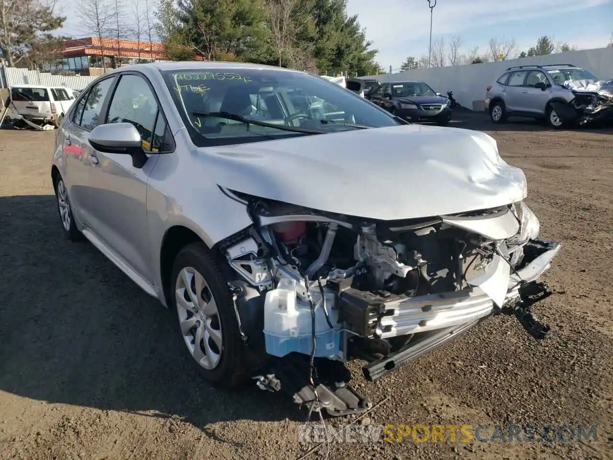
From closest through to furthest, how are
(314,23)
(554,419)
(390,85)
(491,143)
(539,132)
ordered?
(554,419), (491,143), (539,132), (390,85), (314,23)

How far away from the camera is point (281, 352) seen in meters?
2.42

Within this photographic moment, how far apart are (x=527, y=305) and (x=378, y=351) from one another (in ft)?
3.68

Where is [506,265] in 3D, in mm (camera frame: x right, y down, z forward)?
(1102, 197, 2863)

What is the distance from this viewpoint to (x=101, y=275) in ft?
15.5

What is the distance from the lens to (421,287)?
2584 mm

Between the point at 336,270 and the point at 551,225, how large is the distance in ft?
13.9

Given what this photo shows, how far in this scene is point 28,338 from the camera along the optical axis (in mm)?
3648

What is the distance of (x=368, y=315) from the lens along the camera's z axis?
7.49 ft

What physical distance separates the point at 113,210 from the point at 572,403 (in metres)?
3.27

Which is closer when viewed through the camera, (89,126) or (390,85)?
(89,126)

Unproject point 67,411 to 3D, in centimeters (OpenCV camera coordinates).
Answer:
(-131, 99, 285)

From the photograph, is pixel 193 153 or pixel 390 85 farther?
pixel 390 85

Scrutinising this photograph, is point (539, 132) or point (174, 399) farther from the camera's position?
point (539, 132)

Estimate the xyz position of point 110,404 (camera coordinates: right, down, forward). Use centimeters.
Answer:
(-109, 97, 289)

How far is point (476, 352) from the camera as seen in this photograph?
3.30 m

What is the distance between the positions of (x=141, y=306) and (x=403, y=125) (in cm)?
245

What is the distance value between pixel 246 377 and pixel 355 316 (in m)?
0.81

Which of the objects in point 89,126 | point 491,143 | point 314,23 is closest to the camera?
point 491,143

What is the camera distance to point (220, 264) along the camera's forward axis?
8.87 feet

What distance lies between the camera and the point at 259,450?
8.23 ft

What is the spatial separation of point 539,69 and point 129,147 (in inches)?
616

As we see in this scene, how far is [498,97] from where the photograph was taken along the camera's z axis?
1752 centimetres
